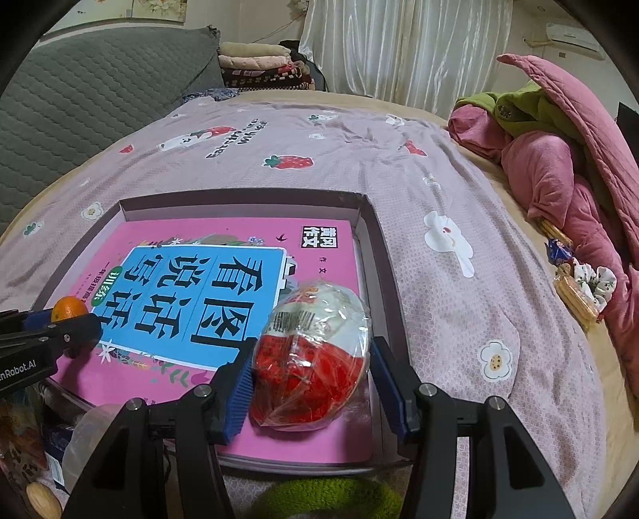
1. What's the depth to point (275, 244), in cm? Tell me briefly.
Seen from the camera, point (275, 244) lies at a depth of 21.1 cm.
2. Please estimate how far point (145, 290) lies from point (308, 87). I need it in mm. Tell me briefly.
The distance separating point (145, 290) and point (308, 87) is roughly 2086 mm.
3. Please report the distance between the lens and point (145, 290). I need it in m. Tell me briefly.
Point (145, 290) sits 0.164 m from the camera.
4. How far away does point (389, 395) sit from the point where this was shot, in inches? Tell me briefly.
In this image, the depth of point (389, 395) is roughly 3.1 in.
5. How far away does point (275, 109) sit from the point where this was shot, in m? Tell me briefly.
Point (275, 109) lies at roughly 0.610 m from the camera.
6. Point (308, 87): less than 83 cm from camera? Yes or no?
no
